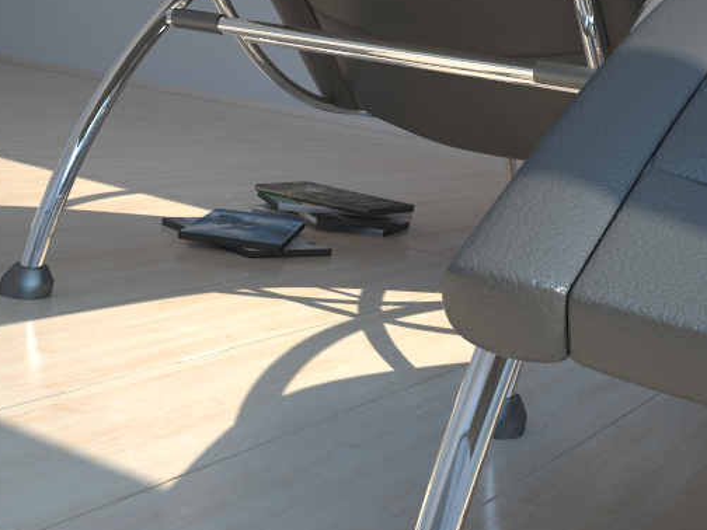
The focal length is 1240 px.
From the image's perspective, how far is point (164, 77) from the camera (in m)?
5.87

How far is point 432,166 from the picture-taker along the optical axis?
13.8 feet

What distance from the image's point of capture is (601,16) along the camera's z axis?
5.86 feet

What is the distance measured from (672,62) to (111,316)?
1161 mm

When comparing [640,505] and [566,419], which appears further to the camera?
[566,419]

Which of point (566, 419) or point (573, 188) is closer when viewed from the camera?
point (573, 188)

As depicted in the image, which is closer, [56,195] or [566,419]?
[566,419]

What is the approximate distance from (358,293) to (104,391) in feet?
2.39

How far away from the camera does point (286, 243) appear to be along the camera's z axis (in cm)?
240

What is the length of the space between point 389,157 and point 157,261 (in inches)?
86.6

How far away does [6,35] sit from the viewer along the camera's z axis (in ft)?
20.9

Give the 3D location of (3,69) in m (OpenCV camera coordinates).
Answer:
(-1.62, -0.92, 5.97)

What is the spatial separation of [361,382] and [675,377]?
3.44 feet

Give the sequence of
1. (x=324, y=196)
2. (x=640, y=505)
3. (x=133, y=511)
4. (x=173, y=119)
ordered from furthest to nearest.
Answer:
(x=173, y=119)
(x=324, y=196)
(x=640, y=505)
(x=133, y=511)

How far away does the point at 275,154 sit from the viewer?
396 centimetres

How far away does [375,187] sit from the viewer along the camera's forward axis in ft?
11.5

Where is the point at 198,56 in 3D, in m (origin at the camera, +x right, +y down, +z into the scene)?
(-0.70, -0.95, 5.75)

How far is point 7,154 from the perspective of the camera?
3226mm

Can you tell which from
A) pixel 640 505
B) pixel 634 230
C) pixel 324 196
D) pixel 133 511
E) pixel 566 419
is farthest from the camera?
pixel 324 196

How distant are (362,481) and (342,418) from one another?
196 mm

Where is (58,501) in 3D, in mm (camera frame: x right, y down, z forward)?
(-260, 209, 1142)

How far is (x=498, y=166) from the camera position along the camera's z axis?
450 centimetres

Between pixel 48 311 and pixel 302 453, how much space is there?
593 millimetres
